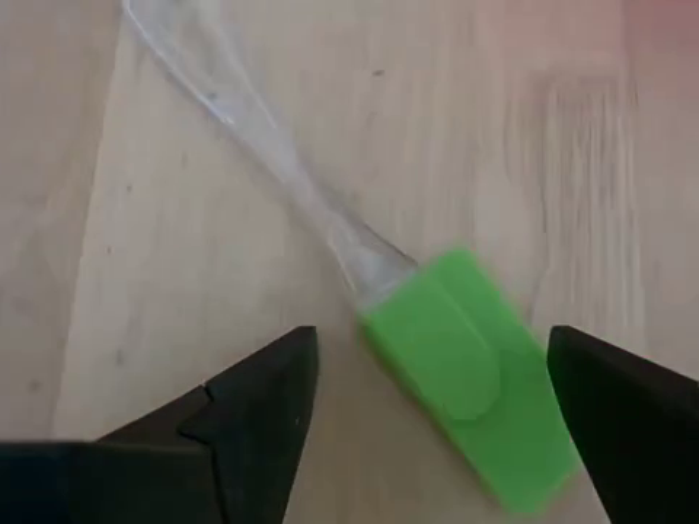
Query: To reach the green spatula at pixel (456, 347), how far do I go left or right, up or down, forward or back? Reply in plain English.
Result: In gripper coordinates, the offset from the fingertips to the green spatula at pixel (456, 347) is 0.2 inches right, 0.3 inches up and 0.5 inches back.
